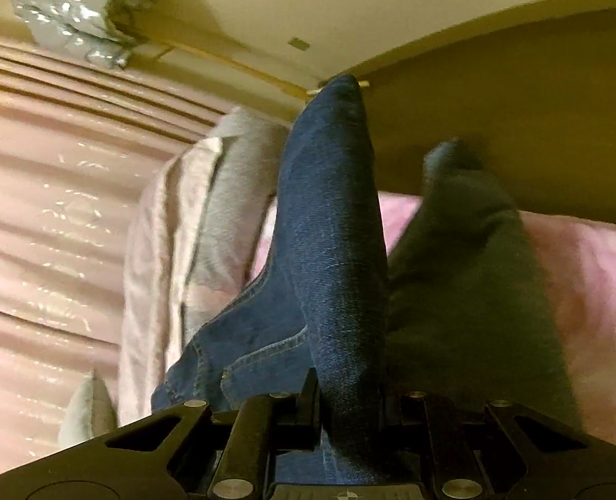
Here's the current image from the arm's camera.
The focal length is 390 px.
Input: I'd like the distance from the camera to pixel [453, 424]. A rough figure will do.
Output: about 0.07 m
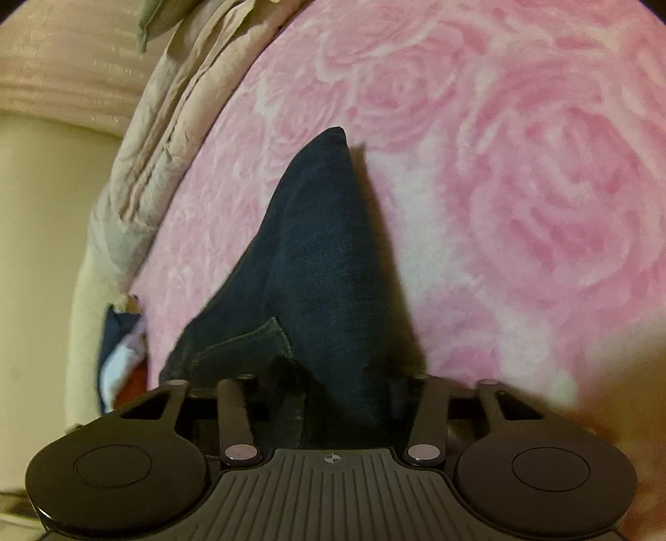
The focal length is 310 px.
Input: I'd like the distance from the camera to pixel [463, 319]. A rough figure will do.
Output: about 0.12 m
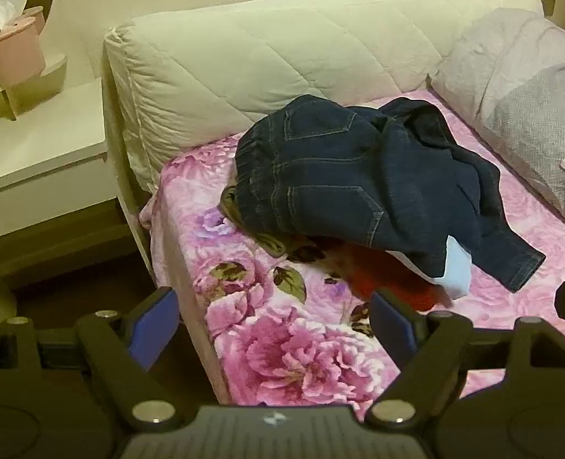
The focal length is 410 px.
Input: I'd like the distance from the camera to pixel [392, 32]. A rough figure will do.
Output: about 0.97 m
